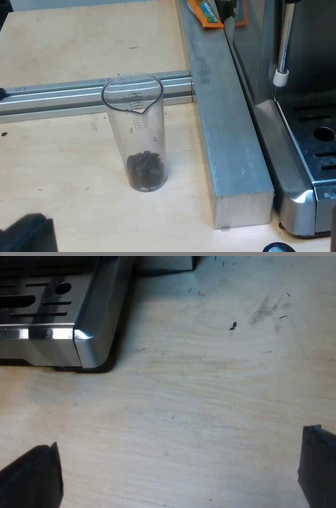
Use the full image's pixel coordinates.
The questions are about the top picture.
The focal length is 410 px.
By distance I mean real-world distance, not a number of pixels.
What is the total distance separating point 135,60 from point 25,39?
18.4 centimetres

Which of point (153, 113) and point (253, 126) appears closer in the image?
point (153, 113)

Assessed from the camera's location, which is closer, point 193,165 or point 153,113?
point 153,113

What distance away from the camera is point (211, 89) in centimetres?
44.3

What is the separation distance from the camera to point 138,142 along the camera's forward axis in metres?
0.358

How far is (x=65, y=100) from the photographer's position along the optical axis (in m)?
0.486

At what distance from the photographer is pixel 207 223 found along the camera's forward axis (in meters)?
0.379

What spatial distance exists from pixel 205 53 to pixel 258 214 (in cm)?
21.4

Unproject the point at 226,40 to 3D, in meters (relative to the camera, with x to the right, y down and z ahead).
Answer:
(0.072, -0.104, 0.509)

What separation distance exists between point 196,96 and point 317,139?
0.133m

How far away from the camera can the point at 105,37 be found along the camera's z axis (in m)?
0.632

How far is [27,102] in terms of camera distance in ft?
1.595

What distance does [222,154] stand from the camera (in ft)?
1.223

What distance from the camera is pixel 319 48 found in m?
0.383

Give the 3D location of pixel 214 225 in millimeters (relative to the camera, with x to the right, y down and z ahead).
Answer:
(43, 91, 369)

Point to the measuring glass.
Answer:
(140, 137)

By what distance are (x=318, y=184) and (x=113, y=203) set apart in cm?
19.2

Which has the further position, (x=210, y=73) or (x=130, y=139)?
(x=210, y=73)
